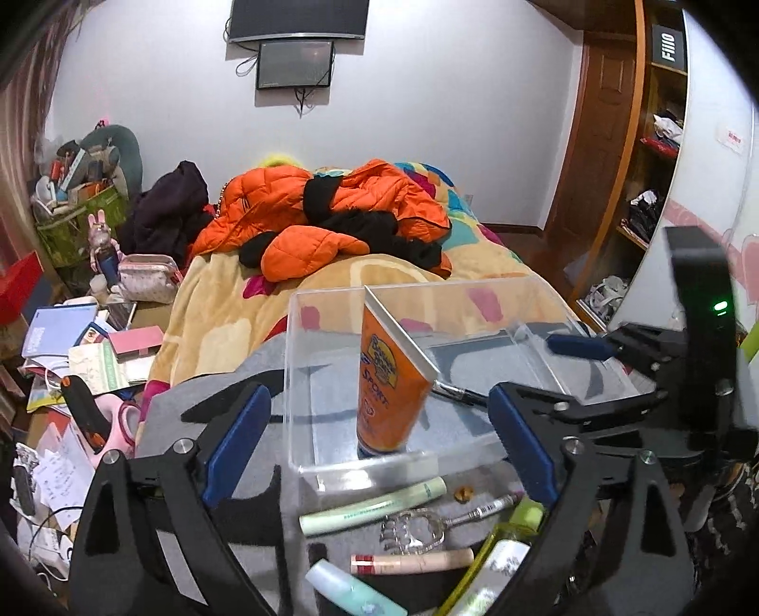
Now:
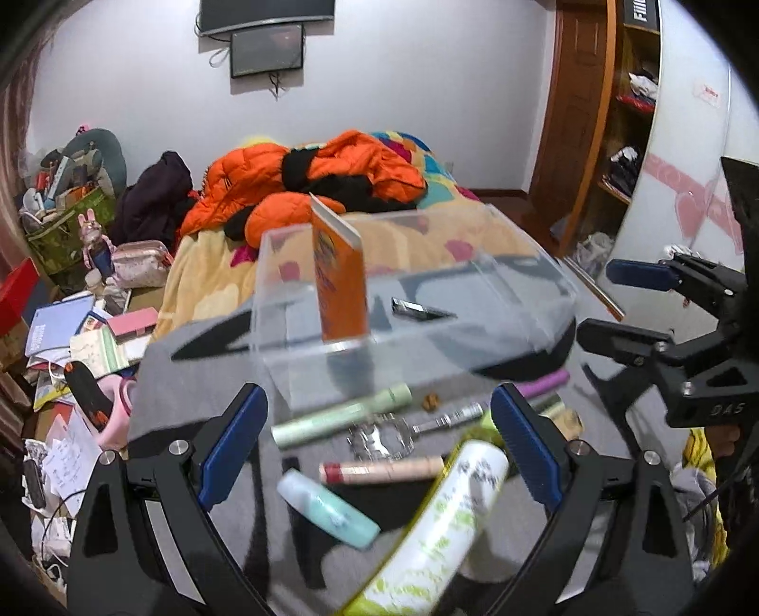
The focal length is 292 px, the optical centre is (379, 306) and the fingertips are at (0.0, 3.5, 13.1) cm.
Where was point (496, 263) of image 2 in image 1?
[530, 333]
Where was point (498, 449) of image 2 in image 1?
[526, 544]
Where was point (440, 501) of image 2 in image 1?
[471, 595]
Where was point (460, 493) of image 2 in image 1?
[490, 588]
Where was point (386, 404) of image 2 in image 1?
[420, 499]
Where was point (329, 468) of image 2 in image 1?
[361, 560]
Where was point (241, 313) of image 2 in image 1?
[258, 372]
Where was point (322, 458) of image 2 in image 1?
[351, 547]
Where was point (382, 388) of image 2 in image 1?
[417, 482]
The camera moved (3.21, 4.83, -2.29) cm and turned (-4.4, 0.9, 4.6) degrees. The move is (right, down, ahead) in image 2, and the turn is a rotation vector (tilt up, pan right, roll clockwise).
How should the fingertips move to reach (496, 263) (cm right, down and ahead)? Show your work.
Match in image 1: (530, 333)
Lens distortion: too large to triangulate
Estimated depth ≈ 32.4 cm
Right of the camera ≈ 13.8 cm
Down from the camera ≈ -5.0 cm
Offset = (right, down, depth) - fingertips = (13.8, -5.0, 32.4) - (0.0, 3.5, 13.1) = (13.8, -8.5, 19.3) cm
Would the fingertips close on that exact spot? no
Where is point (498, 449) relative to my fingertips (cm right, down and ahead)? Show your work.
Match in image 1: (526, 544)
Lens distortion: too large to triangulate
Estimated depth ≈ 15.9 cm
Right of the camera ≈ 7.6 cm
Down from the camera ≈ 9.2 cm
Offset = (right, down, depth) - fingertips = (7.6, 9.2, 15.9) - (0.0, 3.5, 13.1) = (7.6, 5.7, 2.8) cm
Would the fingertips close on that exact spot? no
